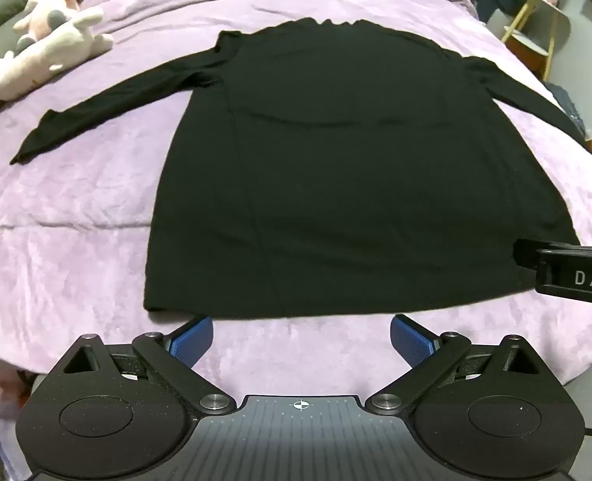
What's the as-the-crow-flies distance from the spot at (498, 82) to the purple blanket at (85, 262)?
67.1 centimetres
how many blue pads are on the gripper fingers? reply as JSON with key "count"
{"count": 2}
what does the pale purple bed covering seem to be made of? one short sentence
It seems to be made of soft, plush fabric.
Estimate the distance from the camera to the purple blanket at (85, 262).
24.6 centimetres
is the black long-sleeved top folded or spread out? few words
spread out flat
